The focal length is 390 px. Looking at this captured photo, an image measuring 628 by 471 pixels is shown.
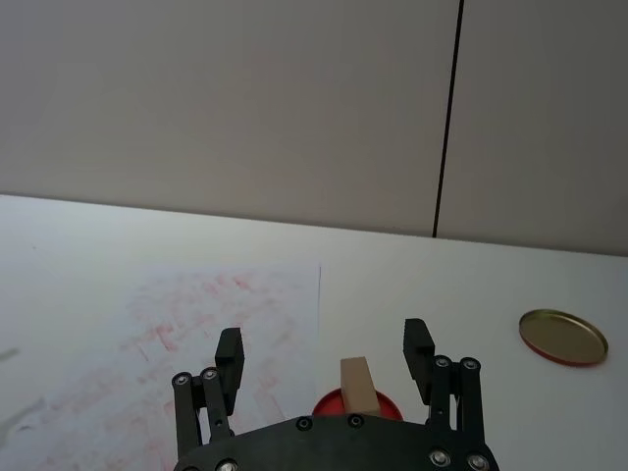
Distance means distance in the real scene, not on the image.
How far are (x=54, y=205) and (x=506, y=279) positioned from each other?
0.667 m

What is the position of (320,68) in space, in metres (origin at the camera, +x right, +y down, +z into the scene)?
(0.005, -0.201, 0.461)

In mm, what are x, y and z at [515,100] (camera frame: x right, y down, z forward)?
(226, -153, 433)

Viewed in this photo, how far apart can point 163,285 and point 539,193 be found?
455 mm

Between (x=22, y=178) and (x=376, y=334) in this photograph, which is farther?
(x=22, y=178)

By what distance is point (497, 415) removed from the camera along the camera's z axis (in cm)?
27.3

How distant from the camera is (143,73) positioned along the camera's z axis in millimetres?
512

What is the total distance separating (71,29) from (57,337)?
1.334ft

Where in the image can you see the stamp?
(360, 386)

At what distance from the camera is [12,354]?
1.079 feet

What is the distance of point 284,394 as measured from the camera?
28.9 cm

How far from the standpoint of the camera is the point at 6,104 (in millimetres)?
576

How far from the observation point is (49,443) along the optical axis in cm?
25.7

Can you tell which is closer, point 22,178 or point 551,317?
point 551,317

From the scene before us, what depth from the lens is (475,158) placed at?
475mm

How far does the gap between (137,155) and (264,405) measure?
1.446 feet

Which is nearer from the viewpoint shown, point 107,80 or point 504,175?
point 504,175

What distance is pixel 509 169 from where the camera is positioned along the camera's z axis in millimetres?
470
